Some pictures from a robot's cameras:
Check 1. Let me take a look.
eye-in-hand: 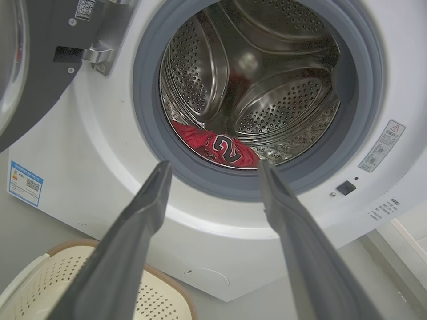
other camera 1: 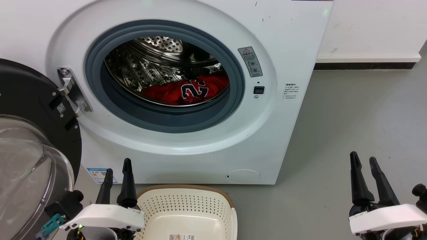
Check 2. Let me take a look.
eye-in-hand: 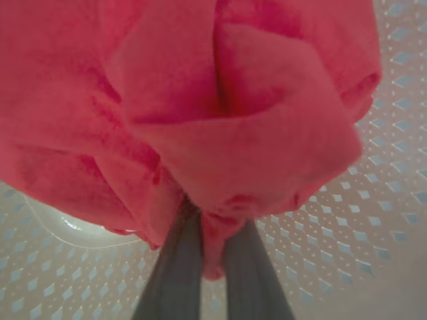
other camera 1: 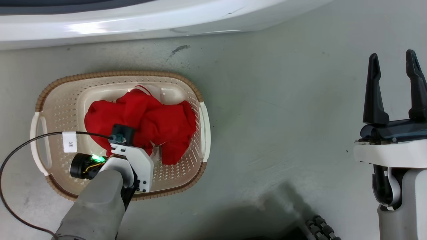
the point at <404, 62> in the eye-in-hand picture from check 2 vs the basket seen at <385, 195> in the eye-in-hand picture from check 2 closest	The point at <404, 62> in the eye-in-hand picture from check 2.
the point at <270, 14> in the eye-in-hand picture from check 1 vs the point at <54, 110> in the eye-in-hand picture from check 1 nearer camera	The point at <54, 110> in the eye-in-hand picture from check 1.
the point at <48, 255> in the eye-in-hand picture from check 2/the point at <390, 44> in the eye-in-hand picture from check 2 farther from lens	The point at <48, 255> in the eye-in-hand picture from check 2.
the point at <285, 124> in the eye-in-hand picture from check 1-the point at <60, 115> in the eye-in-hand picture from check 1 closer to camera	The point at <60, 115> in the eye-in-hand picture from check 1.
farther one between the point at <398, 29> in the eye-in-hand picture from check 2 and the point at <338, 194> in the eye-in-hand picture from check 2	The point at <338, 194> in the eye-in-hand picture from check 2.
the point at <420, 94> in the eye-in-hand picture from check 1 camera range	0.261 m.
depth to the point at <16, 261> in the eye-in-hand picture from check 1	0.439 m.
